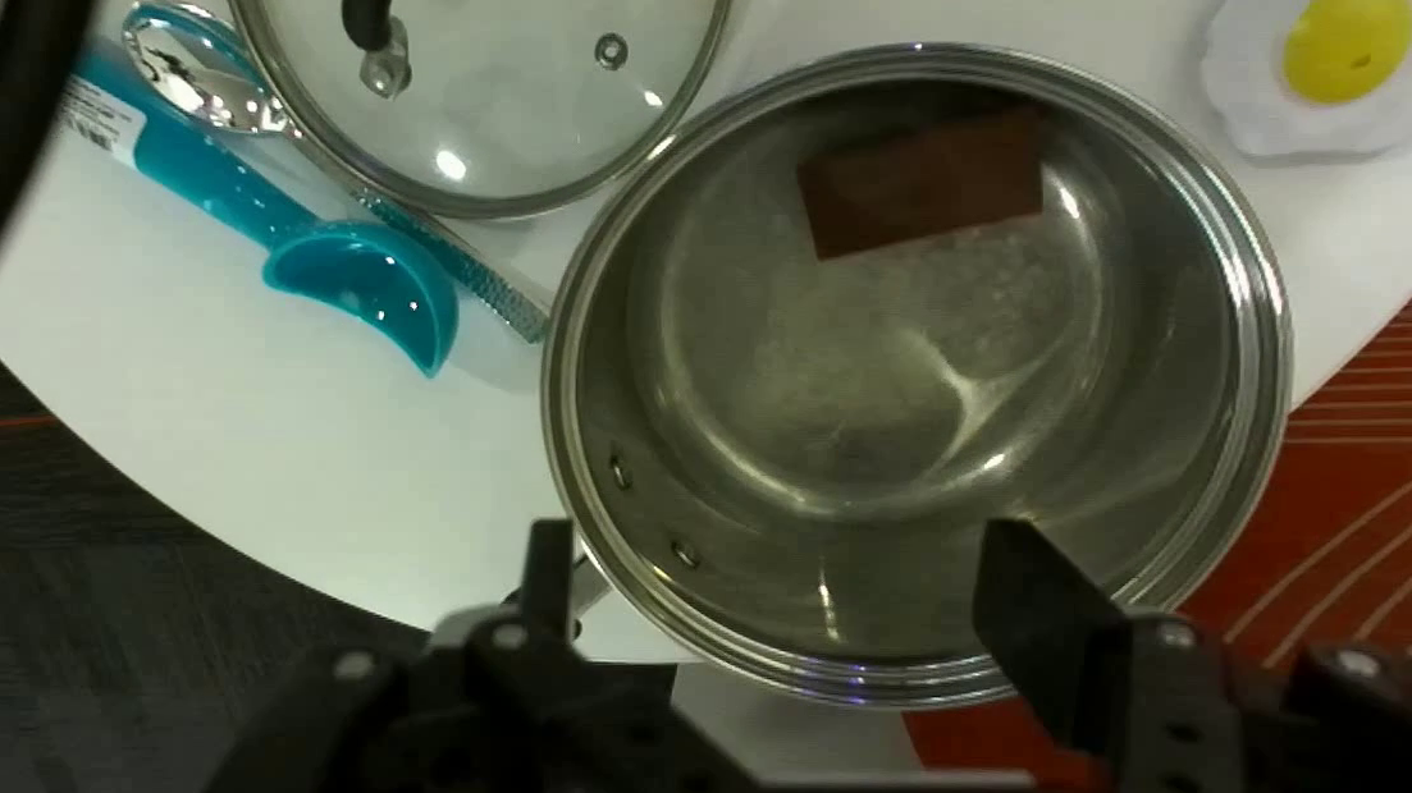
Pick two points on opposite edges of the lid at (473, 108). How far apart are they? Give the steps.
Real size ≈ 13.9 cm
Opposite edges: (288, 108), (685, 108)
Apparent size = 685 − 288 = 397 px
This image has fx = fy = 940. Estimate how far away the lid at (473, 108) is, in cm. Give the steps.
Depth = focal length × real size ÷ apparent size = 940 × 13.9 ÷ 397 = 32.9 cm
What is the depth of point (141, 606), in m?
1.458
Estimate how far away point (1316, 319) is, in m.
0.299
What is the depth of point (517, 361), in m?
0.356
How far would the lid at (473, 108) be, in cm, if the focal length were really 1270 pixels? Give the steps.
Depth = focal length × real size ÷ apparent size = 1270 × 13.9 ÷ 397 = 44.5 cm
